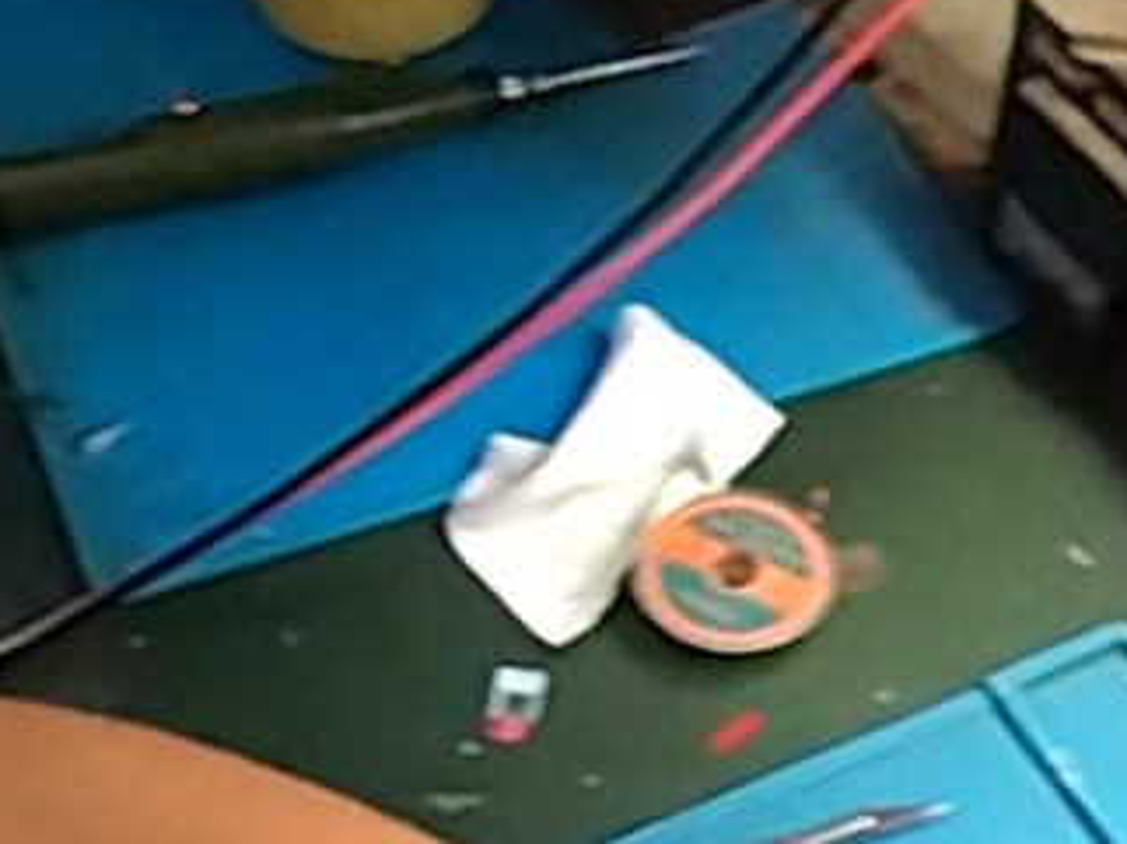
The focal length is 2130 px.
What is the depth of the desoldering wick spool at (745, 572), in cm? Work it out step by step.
Endpoints: (629, 572), (838, 572)
Physical size ≈ 4.9 cm
Size in the image = 838 − 629 = 209 px
Distance = focal length × physical size ÷ size in the image = 2130 × 4.9 ÷ 209 = 49.9 cm
